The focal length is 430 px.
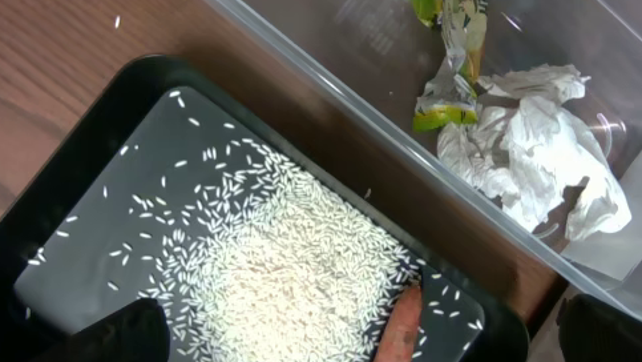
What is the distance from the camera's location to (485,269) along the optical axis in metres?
0.277

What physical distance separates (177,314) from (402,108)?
185 millimetres

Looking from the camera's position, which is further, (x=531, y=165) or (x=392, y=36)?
(x=392, y=36)

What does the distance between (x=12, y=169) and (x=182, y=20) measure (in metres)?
0.130

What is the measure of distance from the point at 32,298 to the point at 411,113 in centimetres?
24.8

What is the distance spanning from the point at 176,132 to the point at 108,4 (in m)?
0.084

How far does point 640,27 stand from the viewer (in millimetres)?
199

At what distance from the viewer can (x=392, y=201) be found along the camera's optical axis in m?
0.273

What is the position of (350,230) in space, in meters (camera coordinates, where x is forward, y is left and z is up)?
(0.268, -0.019, -0.031)

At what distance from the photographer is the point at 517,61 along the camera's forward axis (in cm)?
26.9

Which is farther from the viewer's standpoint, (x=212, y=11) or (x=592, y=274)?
(x=212, y=11)

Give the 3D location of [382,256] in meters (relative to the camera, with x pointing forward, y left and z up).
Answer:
(0.270, -0.039, -0.047)

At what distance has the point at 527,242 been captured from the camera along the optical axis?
0.179m

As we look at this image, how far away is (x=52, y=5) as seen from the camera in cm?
25.8

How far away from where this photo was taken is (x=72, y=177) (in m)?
0.249

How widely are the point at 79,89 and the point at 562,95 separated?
27.8cm

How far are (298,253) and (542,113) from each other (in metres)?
0.159

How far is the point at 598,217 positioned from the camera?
9.42 inches

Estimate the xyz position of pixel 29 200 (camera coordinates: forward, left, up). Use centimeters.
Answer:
(23.3, 14.7, -1.0)

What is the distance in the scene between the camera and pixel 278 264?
26.7 centimetres

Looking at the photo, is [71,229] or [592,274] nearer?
[592,274]
